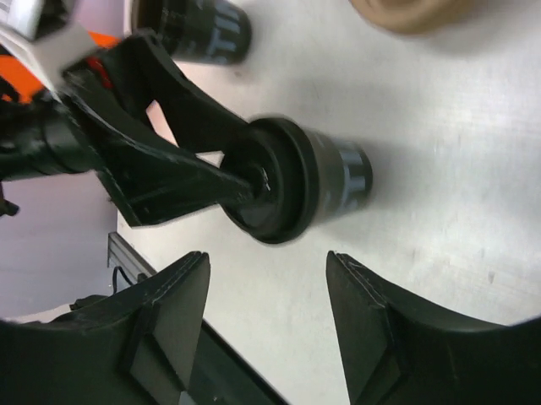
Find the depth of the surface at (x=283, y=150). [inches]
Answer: roughly 7.9 inches
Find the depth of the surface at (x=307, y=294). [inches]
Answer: roughly 13.2 inches
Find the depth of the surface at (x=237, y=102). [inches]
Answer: roughly 15.7 inches
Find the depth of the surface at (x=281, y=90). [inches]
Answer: roughly 13.6 inches
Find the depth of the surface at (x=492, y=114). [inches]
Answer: roughly 8.2 inches
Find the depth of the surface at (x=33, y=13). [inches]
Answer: roughly 6.6 inches
